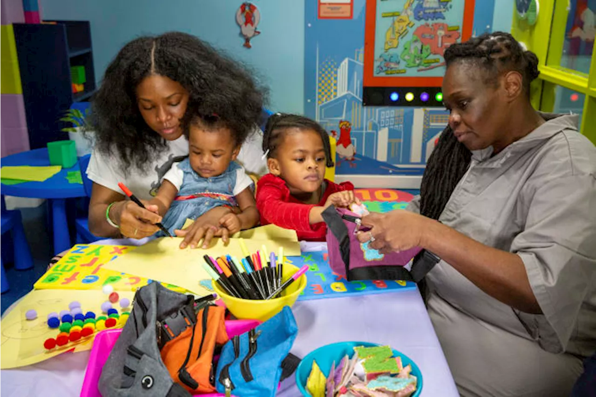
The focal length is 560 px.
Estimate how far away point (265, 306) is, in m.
1.024
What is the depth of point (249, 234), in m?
1.554
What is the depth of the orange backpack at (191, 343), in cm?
88.8
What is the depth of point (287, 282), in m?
1.094
